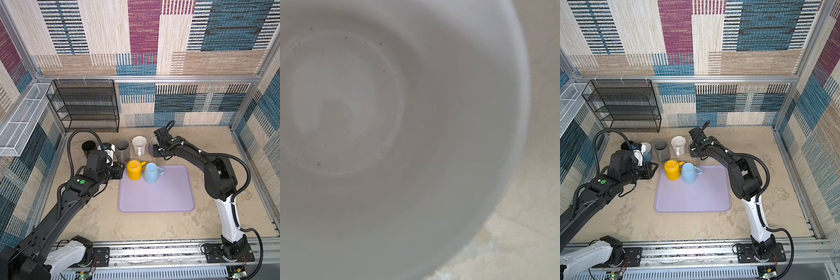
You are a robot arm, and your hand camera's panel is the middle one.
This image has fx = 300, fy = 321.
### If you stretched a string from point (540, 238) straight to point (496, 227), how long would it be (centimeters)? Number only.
2.0

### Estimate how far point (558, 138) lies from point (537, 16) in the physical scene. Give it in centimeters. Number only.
5.6

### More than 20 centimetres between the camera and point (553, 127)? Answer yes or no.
no

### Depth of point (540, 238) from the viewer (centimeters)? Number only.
16.9

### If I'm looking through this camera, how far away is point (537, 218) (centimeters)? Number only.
16.8

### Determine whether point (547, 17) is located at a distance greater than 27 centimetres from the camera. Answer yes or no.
no

